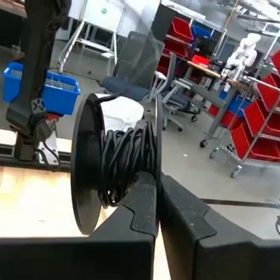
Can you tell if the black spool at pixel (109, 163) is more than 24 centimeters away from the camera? nope
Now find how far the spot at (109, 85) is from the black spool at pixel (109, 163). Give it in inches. around 104.0 inches
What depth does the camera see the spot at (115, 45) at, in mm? around 4558 millimeters
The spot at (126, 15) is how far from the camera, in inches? around 175.9 inches
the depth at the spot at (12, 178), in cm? around 56.7 centimeters
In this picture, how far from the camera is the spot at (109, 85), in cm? around 267.4 centimeters
